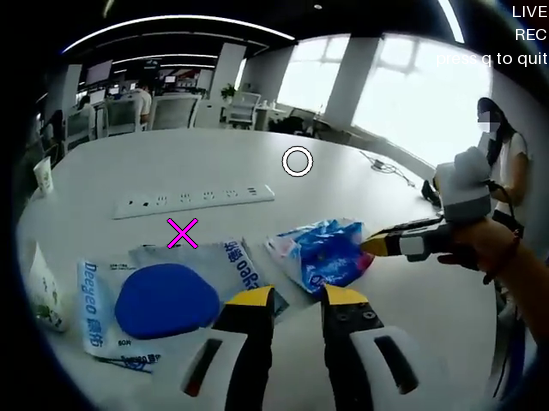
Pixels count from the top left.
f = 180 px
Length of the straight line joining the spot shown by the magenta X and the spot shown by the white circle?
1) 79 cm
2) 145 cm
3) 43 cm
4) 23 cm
3

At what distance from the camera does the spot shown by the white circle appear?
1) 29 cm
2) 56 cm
2

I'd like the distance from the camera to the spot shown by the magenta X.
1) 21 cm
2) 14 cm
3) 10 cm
1

